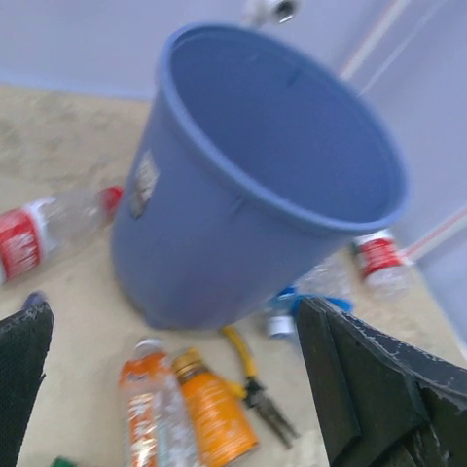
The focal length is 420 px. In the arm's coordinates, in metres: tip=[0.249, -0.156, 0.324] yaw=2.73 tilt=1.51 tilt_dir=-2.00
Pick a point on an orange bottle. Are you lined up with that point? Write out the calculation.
Orange bottle: pixel (224, 433)
Where the gripper would land if lowered straight down: (57, 462)
Gap right in the picture: about 0.142 m
Gap up in the picture: about 0.026 m
Picture right, in the arm's axes = (cos(yaw), sin(yaw)) = (cos(2.73), sin(2.73)) = (-0.916, 0.400)
Picture up, in the arm's axes = (-sin(yaw), cos(yaw)) = (-0.400, -0.916)
Move = gap right * picture right + gap up * picture up = 0.142 * (-0.916, 0.400) + 0.026 * (-0.400, -0.916) = (-0.140, 0.033) m
New position = tip + move = (0.249, -0.156) + (-0.140, 0.033) = (0.109, -0.123) m
Length of the move = sqrt((-0.140)^2 + 0.033^2) = 0.144 m
Lined up (within 0.02 m)? 0.144 >= 0.02, so no
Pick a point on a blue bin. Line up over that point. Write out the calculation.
Blue bin: pixel (244, 130)
Where the gripper would land if lowered straight down: (57, 462)
Gap right in the picture: about 0.123 m
Gap up in the picture: about 0.334 m
Picture right, in the arm's axes = (cos(yaw), sin(yaw)) = (cos(2.73), sin(2.73)) = (-0.916, 0.400)
Picture up, in the arm's axes = (-sin(yaw), cos(yaw)) = (-0.400, -0.916)
Move = gap right * picture right + gap up * picture up = 0.123 * (-0.916, 0.400) + 0.334 * (-0.400, -0.916) = (-0.246, -0.257) m
New position = tip + move = (0.249, -0.156) + (-0.246, -0.257) = (0.003, -0.413) m
Length of the move = sqrt((-0.246)^2 + (-0.257)^2) = 0.356 m
Lined up to begin with (within 0.02 m)? 0.356 >= 0.02, so no
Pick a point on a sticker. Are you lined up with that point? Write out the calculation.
Sticker: pixel (147, 174)
Where the gripper would land if lowered straight down: (57, 462)
Gap right in the picture: about 0.009 m
Gap up in the picture: about 0.190 m
Picture right, in the arm's axes = (cos(yaw), sin(yaw)) = (cos(2.73), sin(2.73)) = (-0.916, 0.400)
Picture up, in the arm's axes = (-sin(yaw), cos(yaw)) = (-0.400, -0.916)
Move = gap right * picture right + gap up * picture up = 0.009 * (-0.916, 0.400) + 0.190 * (-0.400, -0.916) = (-0.084, -0.170) m
New position = tip + move = (0.249, -0.156) + (-0.084, -0.170) = (0.165, -0.326) m
Length of the move = sqrt((-0.084)^2 + (-0.170)^2) = 0.190 m
Lined up (within 0.02 m)? 0.190 >= 0.02, so no
